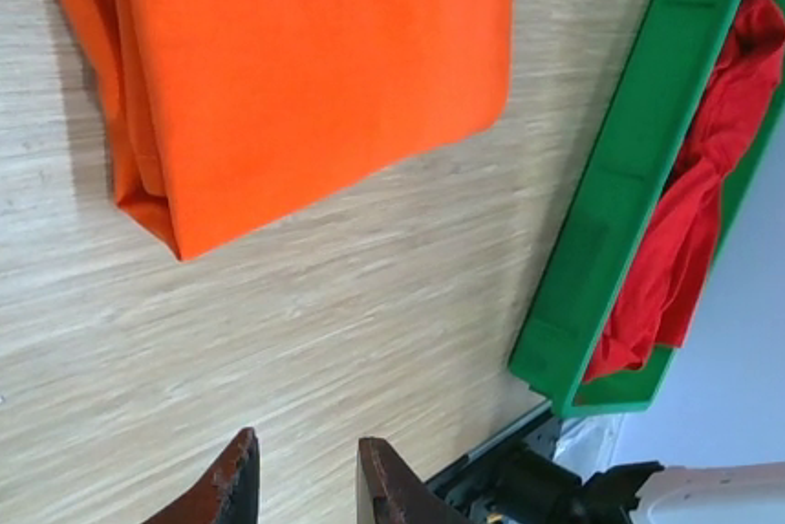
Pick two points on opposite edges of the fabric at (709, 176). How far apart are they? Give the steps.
Physical span ≈ 30.9 cm
Endpoints: (628, 369), (781, 9)
Span in the image = √((781 − 628)² + (369 − 9)²) = 391 px
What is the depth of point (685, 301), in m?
0.678
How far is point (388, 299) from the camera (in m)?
0.426
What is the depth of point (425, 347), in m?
0.477
